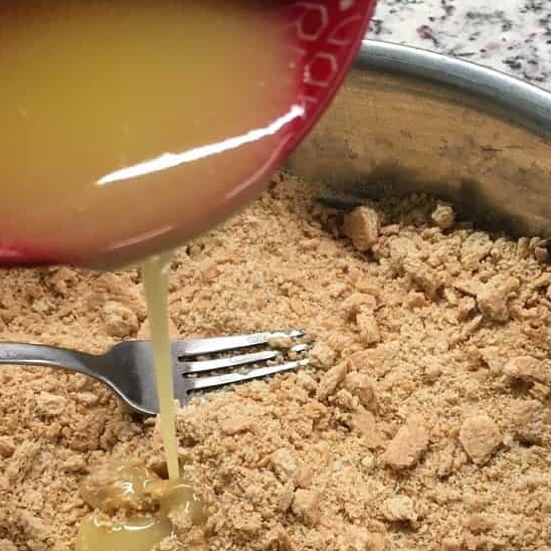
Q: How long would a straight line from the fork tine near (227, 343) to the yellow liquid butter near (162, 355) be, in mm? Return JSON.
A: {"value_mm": 50}
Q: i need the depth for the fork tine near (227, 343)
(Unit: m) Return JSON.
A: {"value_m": 0.526}
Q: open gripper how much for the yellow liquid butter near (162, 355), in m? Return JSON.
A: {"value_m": 0.006}
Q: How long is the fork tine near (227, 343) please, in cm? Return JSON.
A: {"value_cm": 4.7}
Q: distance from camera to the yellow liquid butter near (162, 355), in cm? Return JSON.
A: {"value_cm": 48.1}
